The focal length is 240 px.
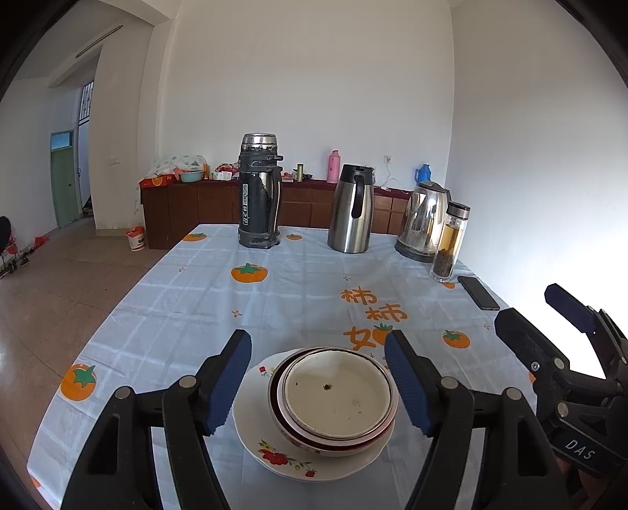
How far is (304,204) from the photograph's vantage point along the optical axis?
90.04 inches

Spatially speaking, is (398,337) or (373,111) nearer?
(398,337)

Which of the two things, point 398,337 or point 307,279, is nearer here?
point 398,337

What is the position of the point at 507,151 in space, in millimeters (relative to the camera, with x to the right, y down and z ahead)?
(1638, -1026, 1397)

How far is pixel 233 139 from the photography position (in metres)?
2.323

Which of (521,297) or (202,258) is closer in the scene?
(202,258)

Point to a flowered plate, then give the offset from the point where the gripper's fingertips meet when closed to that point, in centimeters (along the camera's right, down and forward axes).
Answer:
(271, 451), offset (-4.4, 14.1, 5.3)

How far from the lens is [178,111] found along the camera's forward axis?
207.9 cm

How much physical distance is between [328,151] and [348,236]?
2.102 metres

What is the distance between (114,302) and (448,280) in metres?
2.298

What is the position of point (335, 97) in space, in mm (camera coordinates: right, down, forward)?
(206, -1866, 2122)

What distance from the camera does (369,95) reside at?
6.880 feet

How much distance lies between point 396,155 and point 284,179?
129.8 cm

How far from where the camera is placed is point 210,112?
2.138 meters

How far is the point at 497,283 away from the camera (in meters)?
1.655

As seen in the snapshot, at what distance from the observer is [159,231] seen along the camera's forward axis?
233.8 cm

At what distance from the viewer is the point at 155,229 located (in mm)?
2321

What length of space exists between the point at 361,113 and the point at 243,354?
278.3 cm
